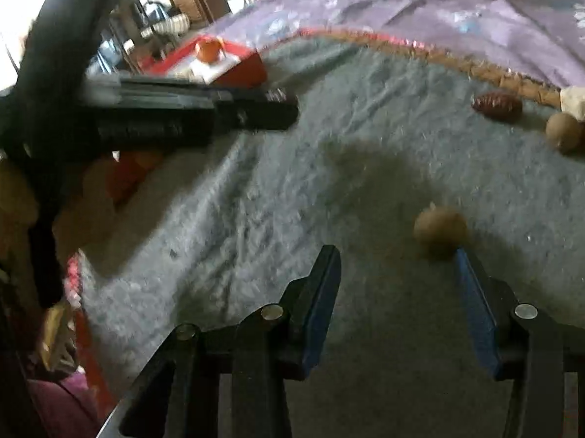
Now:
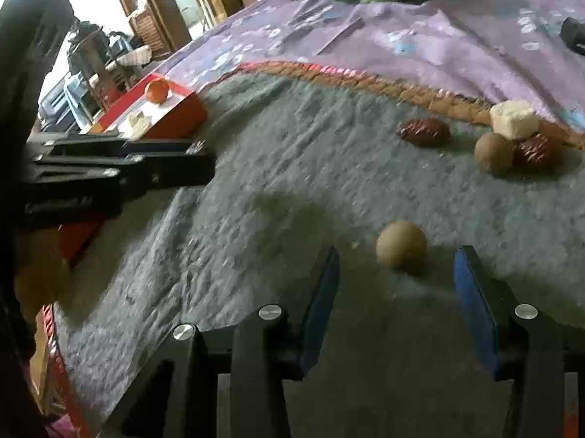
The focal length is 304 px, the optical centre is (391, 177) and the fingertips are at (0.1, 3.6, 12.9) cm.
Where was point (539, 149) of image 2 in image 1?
out of view
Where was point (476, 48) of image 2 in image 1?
[540, 35]
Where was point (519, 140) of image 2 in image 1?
out of view
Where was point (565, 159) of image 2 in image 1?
out of view
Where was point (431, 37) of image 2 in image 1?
[496, 20]
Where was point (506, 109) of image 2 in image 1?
[575, 93]
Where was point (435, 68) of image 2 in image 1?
[502, 49]
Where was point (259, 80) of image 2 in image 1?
[322, 46]
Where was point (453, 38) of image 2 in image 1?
[517, 23]
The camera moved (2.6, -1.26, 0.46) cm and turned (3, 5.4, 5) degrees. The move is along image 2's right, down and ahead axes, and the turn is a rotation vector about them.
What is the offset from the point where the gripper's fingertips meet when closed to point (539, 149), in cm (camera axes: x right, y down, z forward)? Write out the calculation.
In image 1: out of view, so can't triangulate
Estimated depth ≈ 15.0 cm
Right of the camera ≈ 8.0 cm
Down from the camera ≈ -1.5 cm
From the fingertips = (right, down, depth) - fingertips = (8.0, -1.5, 15.0) - (0.1, 3.6, 12.9) = (7.9, -5.1, 2.1) cm
Between the fingers? no
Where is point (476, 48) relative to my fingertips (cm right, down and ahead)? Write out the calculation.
In image 1: (540, 35)
Lens distortion: too large to triangulate
Estimated depth ≈ 23.1 cm
Right of the camera ≈ 7.0 cm
Down from the camera ≈ -10.7 cm
From the fingertips = (right, down, depth) - fingertips = (7.0, -10.7, 23.1) - (0.1, 3.6, 12.9) = (6.9, -14.3, 10.2) cm
Between the fingers? no
